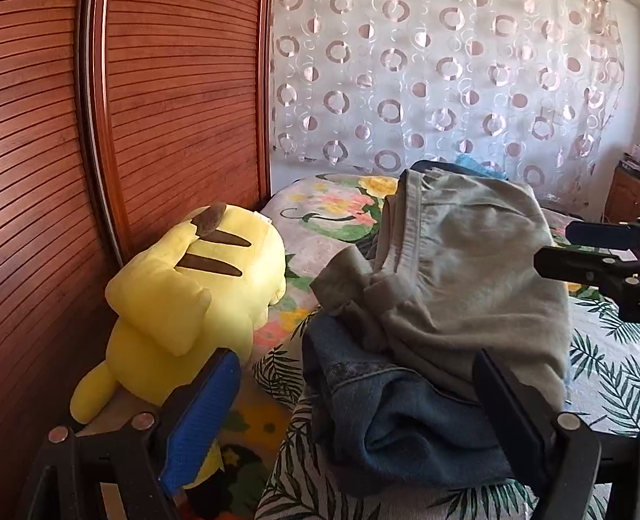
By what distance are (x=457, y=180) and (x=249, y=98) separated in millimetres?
877

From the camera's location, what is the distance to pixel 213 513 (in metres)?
0.324

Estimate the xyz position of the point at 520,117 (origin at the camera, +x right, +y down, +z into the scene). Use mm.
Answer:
(1153, -855, 1589)

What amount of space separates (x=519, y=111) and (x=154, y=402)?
2106 mm

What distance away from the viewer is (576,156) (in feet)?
5.093

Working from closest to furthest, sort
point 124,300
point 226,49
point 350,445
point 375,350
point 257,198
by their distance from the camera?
point 350,445
point 375,350
point 124,300
point 226,49
point 257,198

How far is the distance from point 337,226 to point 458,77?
136.6 centimetres

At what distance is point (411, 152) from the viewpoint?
6.195 feet

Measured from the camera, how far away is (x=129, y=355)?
393 mm

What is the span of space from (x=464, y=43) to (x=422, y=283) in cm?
192.0

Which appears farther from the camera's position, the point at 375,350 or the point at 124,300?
the point at 124,300

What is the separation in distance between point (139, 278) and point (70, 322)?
0.724 ft

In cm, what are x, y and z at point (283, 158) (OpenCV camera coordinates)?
(-24.9, -67.3, 215.6)

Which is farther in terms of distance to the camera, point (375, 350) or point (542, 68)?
point (542, 68)

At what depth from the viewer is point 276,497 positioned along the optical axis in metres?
0.171

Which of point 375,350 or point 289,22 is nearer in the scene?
point 375,350

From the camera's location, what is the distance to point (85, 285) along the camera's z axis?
47.3cm

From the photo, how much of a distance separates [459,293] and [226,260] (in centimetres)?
38.2

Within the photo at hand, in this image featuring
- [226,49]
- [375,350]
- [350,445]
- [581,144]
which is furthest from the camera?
[581,144]

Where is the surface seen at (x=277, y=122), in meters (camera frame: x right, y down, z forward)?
(-0.291, -0.889, 2.044)

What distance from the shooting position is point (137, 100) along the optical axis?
1.671 feet

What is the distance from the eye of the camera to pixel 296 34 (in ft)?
5.570

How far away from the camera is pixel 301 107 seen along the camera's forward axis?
1.944 metres
